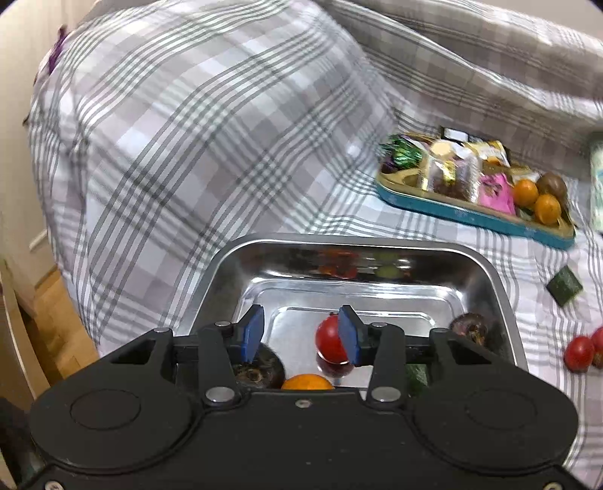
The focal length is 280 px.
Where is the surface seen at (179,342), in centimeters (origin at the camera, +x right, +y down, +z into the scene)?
(-4.5, 3.5, 9.0)

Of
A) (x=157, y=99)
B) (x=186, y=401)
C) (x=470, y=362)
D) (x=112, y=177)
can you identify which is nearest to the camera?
(x=186, y=401)

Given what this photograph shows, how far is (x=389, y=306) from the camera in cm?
22.9

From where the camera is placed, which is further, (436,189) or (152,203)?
(436,189)

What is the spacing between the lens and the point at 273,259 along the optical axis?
0.836 feet

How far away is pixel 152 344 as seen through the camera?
82 mm

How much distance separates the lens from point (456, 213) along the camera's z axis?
0.990 feet

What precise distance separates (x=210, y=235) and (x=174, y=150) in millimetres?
94

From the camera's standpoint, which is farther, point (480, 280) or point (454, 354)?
point (480, 280)

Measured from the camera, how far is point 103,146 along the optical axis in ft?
0.573

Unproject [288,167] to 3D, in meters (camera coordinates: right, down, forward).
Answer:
(-0.018, -0.086, 0.304)

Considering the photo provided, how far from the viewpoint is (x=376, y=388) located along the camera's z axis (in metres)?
0.063

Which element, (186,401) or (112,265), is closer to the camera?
(186,401)

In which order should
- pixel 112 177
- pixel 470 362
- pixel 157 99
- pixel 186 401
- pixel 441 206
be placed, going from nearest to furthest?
pixel 186 401 → pixel 470 362 → pixel 112 177 → pixel 157 99 → pixel 441 206

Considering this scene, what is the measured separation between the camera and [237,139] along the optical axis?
10.03 inches

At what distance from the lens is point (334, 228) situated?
1.033ft

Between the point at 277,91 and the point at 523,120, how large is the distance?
1.421ft

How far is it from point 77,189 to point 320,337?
0.261 m

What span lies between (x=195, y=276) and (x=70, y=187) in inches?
6.74

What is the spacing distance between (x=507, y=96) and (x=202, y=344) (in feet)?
1.653

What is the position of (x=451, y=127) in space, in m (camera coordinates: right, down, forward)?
(0.263, -0.211, 0.423)

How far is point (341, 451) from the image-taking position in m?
0.043

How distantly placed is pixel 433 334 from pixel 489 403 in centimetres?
4.2
